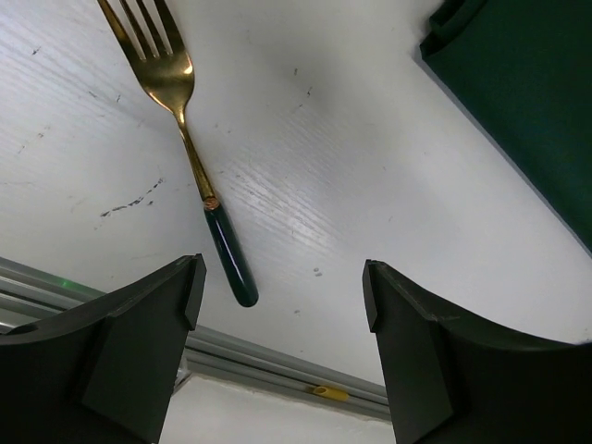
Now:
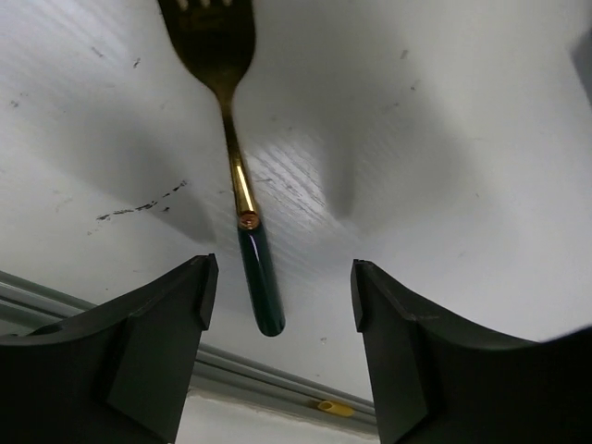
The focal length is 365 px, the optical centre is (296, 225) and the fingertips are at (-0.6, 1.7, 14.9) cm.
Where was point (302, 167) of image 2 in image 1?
[244, 160]
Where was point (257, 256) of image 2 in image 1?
[221, 232]
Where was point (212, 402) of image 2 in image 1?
[209, 383]
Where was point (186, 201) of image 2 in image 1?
[164, 195]
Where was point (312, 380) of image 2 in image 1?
[297, 357]
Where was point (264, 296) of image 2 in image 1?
[233, 268]
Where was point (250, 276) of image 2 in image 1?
[220, 251]
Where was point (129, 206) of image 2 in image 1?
[123, 203]
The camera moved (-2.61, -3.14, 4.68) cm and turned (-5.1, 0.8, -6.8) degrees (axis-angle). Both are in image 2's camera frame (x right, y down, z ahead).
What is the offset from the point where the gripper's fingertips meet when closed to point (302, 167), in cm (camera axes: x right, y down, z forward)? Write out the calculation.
In image 1: (244, 160)
Lens distortion: small
Without the rotation = (244, 160) rotated by (5.1, -0.8, 6.8) degrees = (248, 120)
Disparity in x = 248 - 302 = -54 px
Pixels from centre = 248 - 296 = -48 px
Depth = (focal length · move right - pixels from centre · move ahead) / disparity = (365 · (-2.61) - (-48) · 4.68) / (-54) = (-952.65 - (-224.64)) / (-54) = -728.01 / (-54) = 13.5 cm
Right of the camera = (x - centre x) · depth / focal length = (302 - 296) · 13.5 / 365 = 0.2 cm
Down from the camera = (y - centre y) · depth / focal length = (167 - 225) · 13.5 / 365 = -2.1 cm
From the fingertips = (right, down, depth) - fingertips = (0.2, -2.1, 13.5) - (-0.6, 1.7, 14.9) = (0.8, -3.8, -1.4) cm
Would closing now pinch that exact spot? no
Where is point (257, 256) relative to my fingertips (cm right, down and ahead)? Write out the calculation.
In image 1: (221, 232)
Lens distortion: small
Without the rotation = (221, 232) rotated by (5.1, -0.8, 6.8) degrees = (217, 190)
Disparity in y = 190 - 256 = -66 px
Pixels from centre = 190 - 225 = -35 px
Depth = (focal length · move down - pixels from centre · move ahead) / disparity = (365 · (-3.14) - (-35) · 4.68) / (-66) = (-1146.1 - (-163.8)) / (-66) = -982.3 / (-66) = 14.9 cm
Right of the camera = (x - centre x) · depth / focal length = (257 - 296) · 14.9 / 365 = -1.6 cm
Down from the camera = (y - centre y) · depth / focal length = (256 - 225) · 14.9 / 365 = 1.3 cm
From the fingertips = (right, down, depth) - fingertips = (-1.6, 1.3, 14.9) - (-0.6, 1.7, 14.9) = (-1.0, -0.4, 0.0) cm
Would closing now pinch that exact spot? yes
